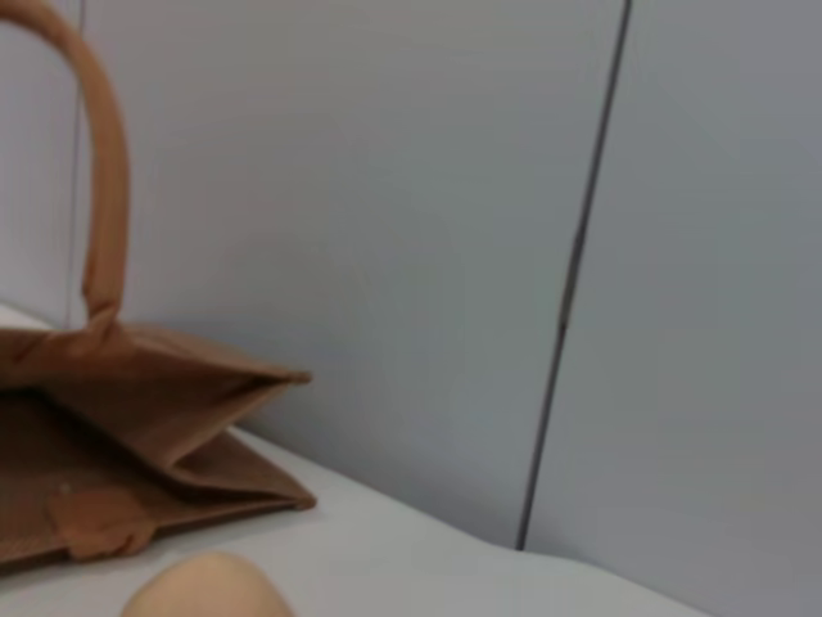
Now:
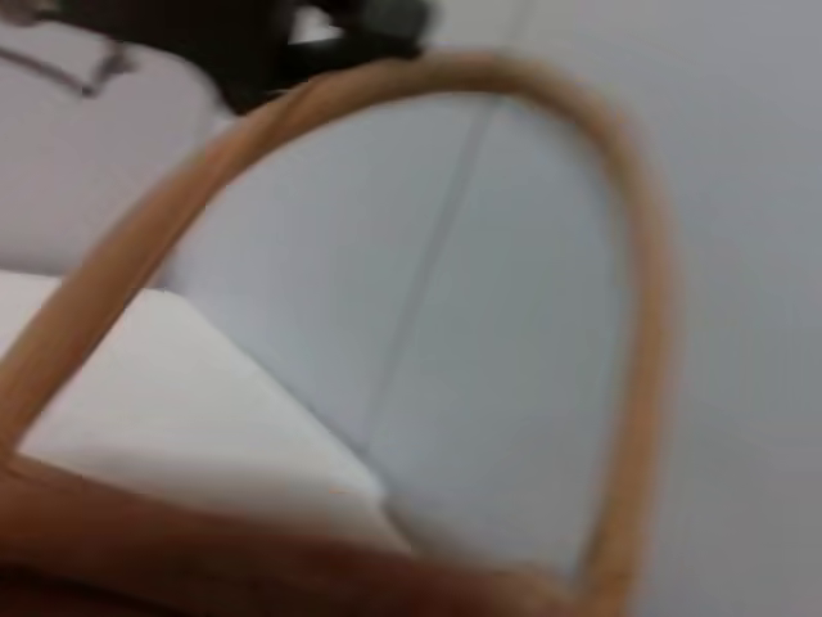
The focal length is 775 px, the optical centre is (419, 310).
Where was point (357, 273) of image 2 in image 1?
[5, 167]
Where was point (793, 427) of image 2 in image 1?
[363, 195]
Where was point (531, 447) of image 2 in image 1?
[193, 278]
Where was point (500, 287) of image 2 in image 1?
[136, 145]
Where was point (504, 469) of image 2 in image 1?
[176, 304]
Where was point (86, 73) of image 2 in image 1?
out of view
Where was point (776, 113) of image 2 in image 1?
out of view
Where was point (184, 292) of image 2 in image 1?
out of view
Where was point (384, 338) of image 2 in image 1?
[46, 223]
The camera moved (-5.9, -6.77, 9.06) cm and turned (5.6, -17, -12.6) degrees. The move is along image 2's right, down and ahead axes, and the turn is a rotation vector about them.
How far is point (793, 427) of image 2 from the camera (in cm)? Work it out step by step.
Same point in image 1: (363, 195)
Lens distortion: small
Corrected for the turn = (363, 195) rotated by (-5.6, 17, 12.6) degrees = (613, 286)
Shift in x = 613 - 793 = -180 px
Pixels from centre = 613 - 419 = 194 px
Depth = (focal length * move right - pixels from centre * move ahead) / shift = (775 * (-5.9) - 194 * 9.06) / (-180) = (-4572.5 - 1757.64) / (-180) = -6330.14 / (-180) = 35.2 cm
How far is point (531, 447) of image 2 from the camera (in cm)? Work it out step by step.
Same point in image 1: (193, 278)
Lens distortion: small
Corrected for the turn = (193, 278) rotated by (-5.6, 17, 12.6) degrees = (431, 332)
Shift in y = 332 - 447 = -115 px
Pixels from centre = 332 - 310 = 22 px
Depth = (focal length * move down - pixels from centre * move ahead) / shift = (775 * (-6.77) - 22 * 9.06) / (-115) = (-5246.75 - 199.32) / (-115) = -5446.07 / (-115) = 47.4 cm
